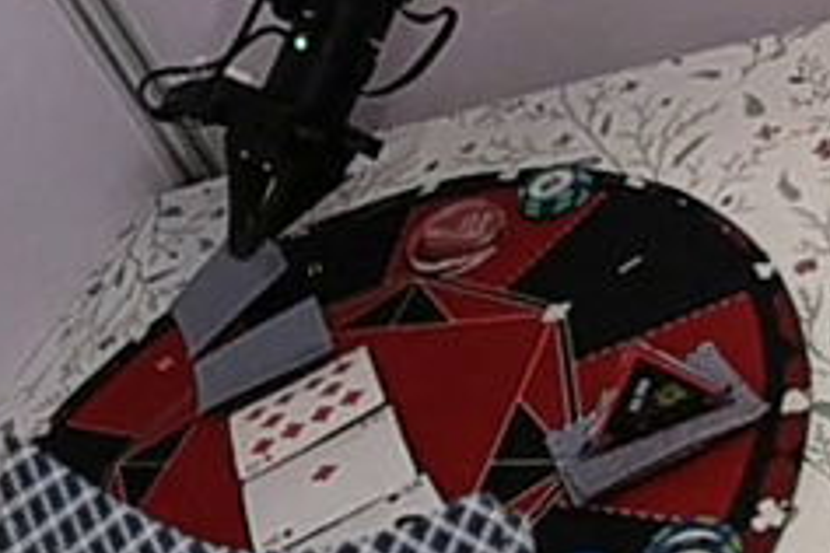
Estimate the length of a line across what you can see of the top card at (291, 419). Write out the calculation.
Real size ≈ 8.3 cm
Opposite edges: (236, 447), (377, 376)
Size in pixels = sqrt((377 - 236)^2 + (447 - 376)^2) = 158 px
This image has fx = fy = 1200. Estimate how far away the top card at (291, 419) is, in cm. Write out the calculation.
Distance from the camera = focal length * real size / size in pixels = 1200 * 8.3 / 158 = 63.0 cm
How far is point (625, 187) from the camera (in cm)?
63.7
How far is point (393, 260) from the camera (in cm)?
70.5
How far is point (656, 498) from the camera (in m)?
0.454
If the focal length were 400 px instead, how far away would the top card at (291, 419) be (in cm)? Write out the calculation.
Distance from the camera = focal length * real size / size in pixels = 400 * 8.3 / 158 = 21.0 cm
